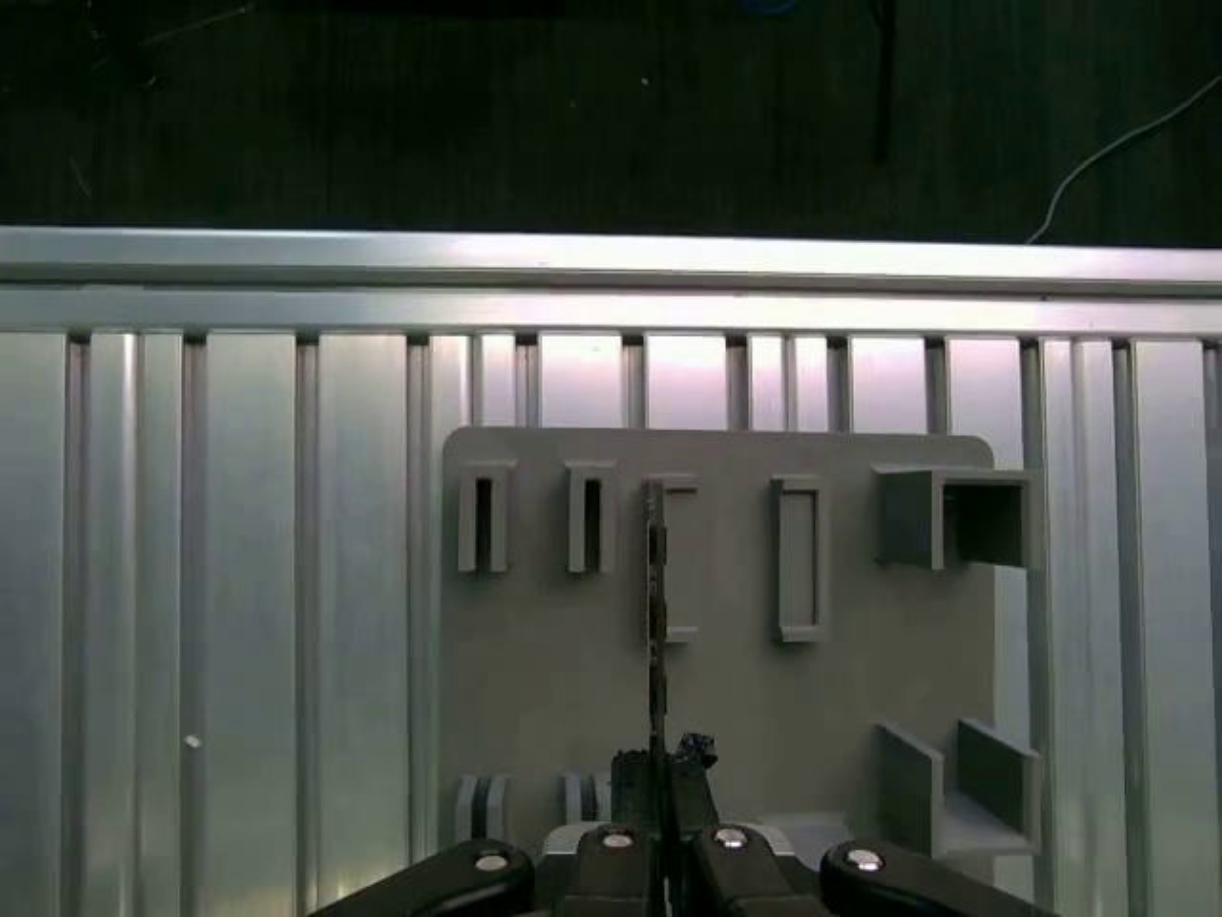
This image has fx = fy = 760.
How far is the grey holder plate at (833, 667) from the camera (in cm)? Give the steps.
Real size ≈ 20.4 cm
Opposite edges: (441, 637), (991, 647)
Apparent size = √((991 − 441)² + (647 − 637)²) = 550 px
Depth = focal length × real size / apparent size = 760 × 20.4 / 550 = 28.2 cm
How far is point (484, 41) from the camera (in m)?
1.101
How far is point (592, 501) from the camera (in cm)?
25.7
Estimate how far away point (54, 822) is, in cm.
26.0
